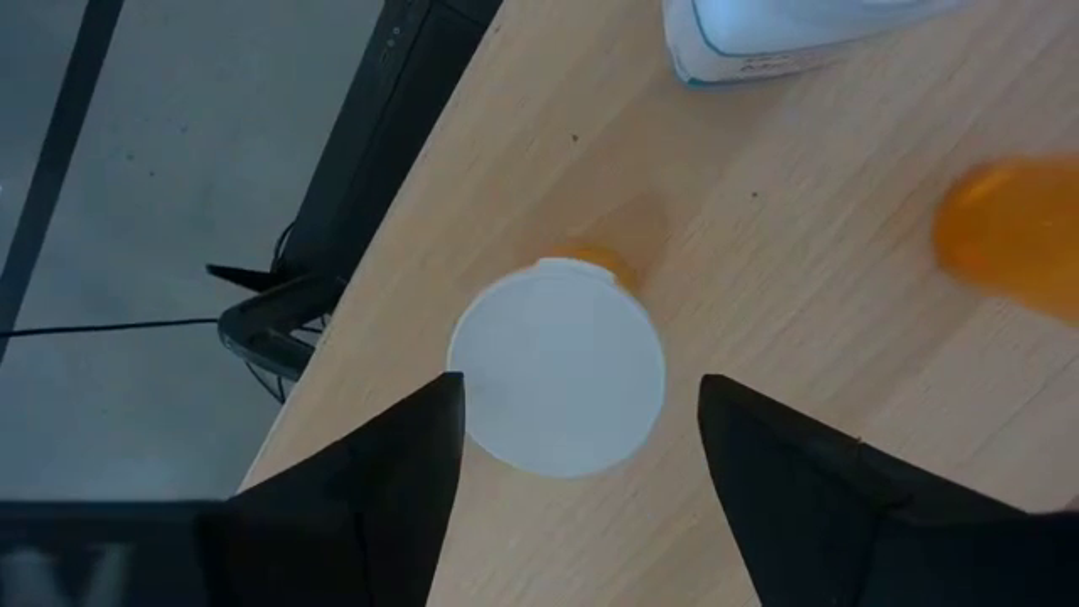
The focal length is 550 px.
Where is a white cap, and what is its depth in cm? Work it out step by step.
Pixel: (560, 388)
Endpoints: (514, 271), (600, 471)
Apparent size = √((600 − 514)² + (471 − 271)²) = 218 px
Actual size ≈ 4.4 cm
Depth = focal length × actual size / apparent size = 550 × 4.4 / 218 = 11.1 cm
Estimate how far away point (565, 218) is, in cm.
16.4
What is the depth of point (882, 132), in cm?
14.7
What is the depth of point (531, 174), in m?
0.162
